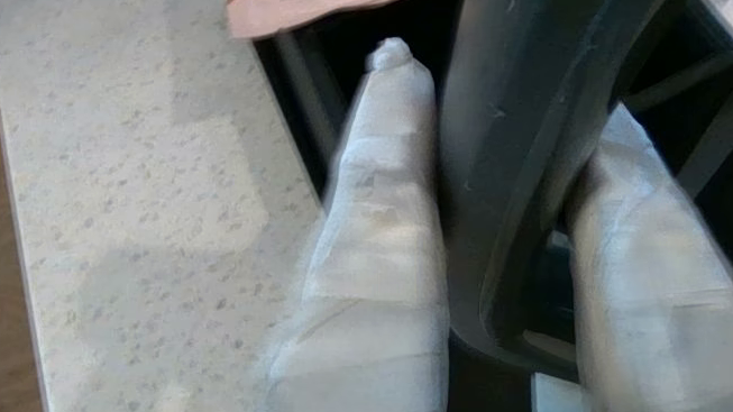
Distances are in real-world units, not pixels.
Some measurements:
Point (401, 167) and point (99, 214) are 20.7 centimetres apart.
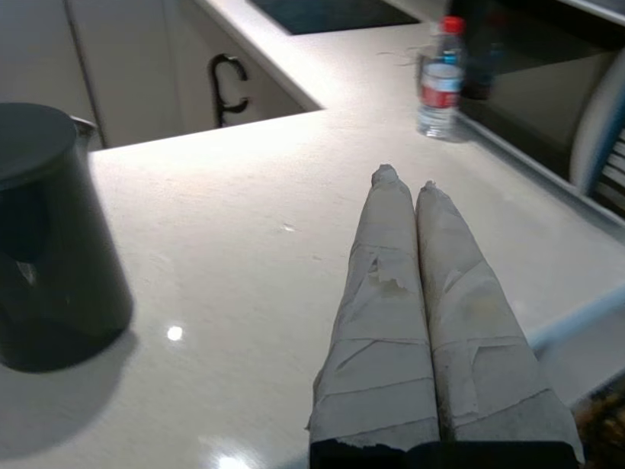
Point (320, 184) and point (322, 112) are 23.1 centimetres apart.
